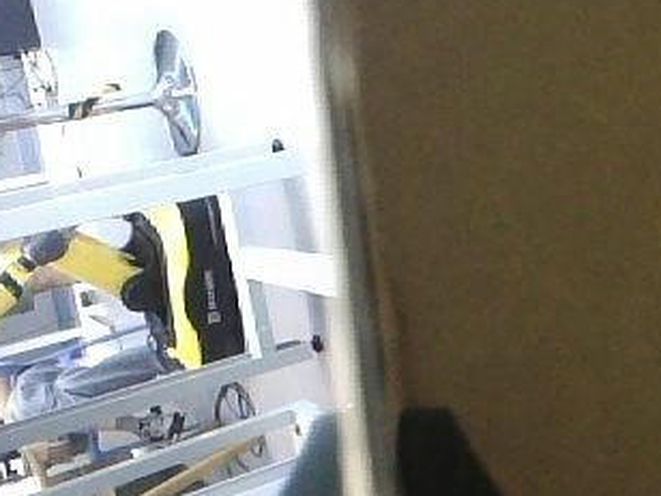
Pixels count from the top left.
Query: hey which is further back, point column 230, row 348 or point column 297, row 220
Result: point column 230, row 348
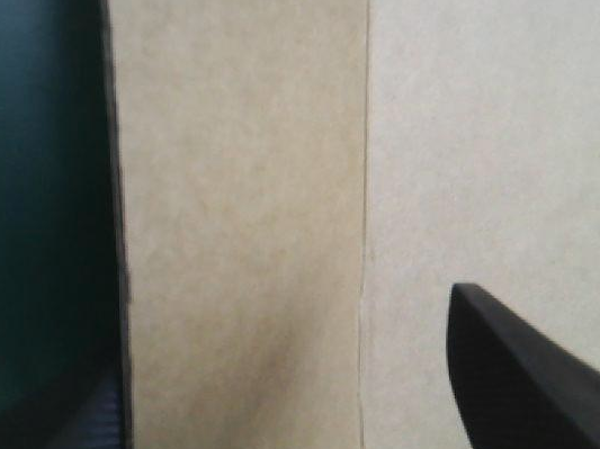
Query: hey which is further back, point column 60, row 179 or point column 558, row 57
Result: point column 558, row 57
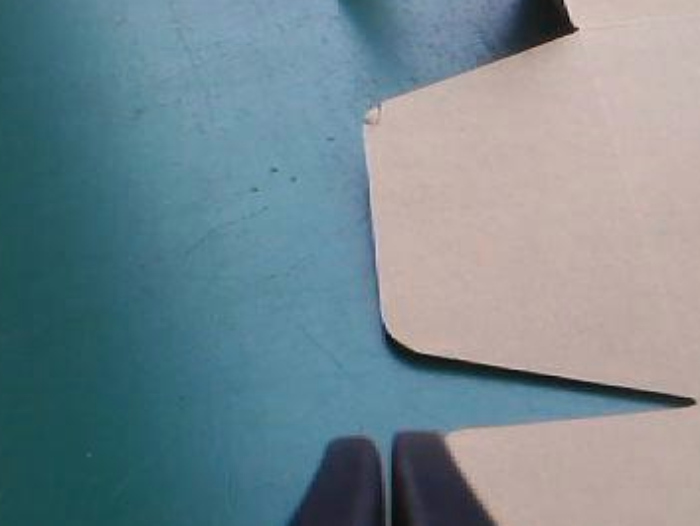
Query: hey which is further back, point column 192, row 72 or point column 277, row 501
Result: point column 192, row 72
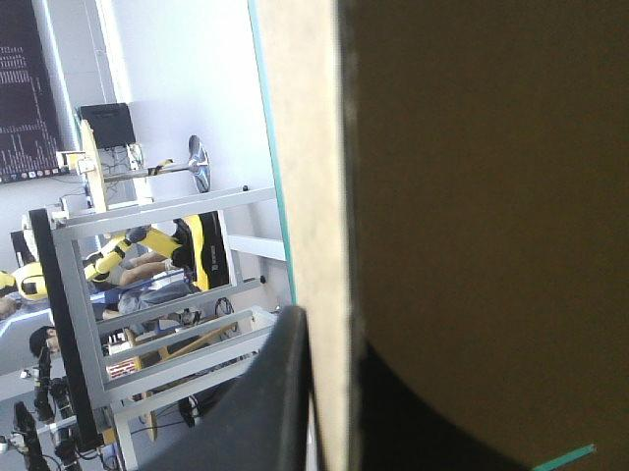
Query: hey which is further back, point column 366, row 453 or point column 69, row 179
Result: point column 69, row 179
